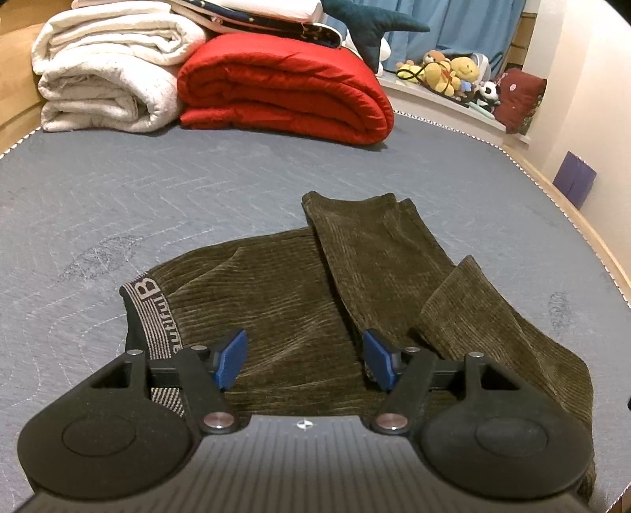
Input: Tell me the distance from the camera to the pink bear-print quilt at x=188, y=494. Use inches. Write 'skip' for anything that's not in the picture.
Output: skip
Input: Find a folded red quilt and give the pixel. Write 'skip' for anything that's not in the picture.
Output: x=284, y=87
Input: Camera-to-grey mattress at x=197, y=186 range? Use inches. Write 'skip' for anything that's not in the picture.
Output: 19.2 inches
